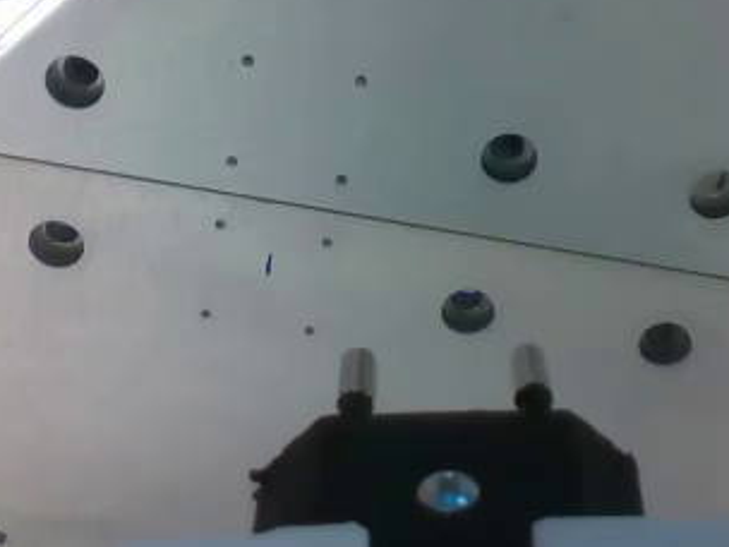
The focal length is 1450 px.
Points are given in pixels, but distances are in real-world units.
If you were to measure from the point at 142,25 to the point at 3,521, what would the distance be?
0.20 m

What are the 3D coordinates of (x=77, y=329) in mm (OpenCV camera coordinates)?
(-97, 18, 504)

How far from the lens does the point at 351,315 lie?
0.50 meters

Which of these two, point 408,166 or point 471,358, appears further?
point 471,358

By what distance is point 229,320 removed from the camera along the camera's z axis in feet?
1.64

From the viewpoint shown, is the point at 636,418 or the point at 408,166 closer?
the point at 408,166

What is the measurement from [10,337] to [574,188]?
19.6 centimetres

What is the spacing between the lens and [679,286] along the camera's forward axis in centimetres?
49.1

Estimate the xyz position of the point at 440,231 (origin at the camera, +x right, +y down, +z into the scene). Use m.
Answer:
(0.025, -0.014, 0.482)

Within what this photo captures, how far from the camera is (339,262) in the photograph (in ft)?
1.60

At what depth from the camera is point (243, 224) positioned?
48.1cm

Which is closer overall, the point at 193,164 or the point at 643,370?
the point at 193,164

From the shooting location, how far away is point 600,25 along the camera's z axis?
0.44m

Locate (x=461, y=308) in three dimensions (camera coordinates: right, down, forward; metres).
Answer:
(0.033, 0.011, 0.496)

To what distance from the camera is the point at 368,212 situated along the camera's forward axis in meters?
0.48

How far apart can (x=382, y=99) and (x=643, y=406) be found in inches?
5.85

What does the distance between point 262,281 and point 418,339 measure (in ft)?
0.19

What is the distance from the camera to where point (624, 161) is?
0.47 m

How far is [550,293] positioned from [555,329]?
0.01 meters

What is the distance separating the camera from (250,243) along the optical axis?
0.48 m

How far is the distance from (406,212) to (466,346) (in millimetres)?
56
